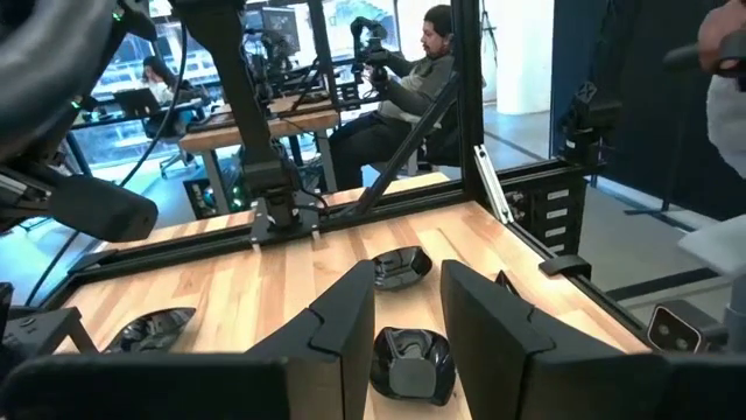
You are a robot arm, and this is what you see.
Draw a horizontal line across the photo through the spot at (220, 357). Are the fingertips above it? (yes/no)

yes

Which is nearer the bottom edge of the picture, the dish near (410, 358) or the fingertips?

the dish near (410, 358)

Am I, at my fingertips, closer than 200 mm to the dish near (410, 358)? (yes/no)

no

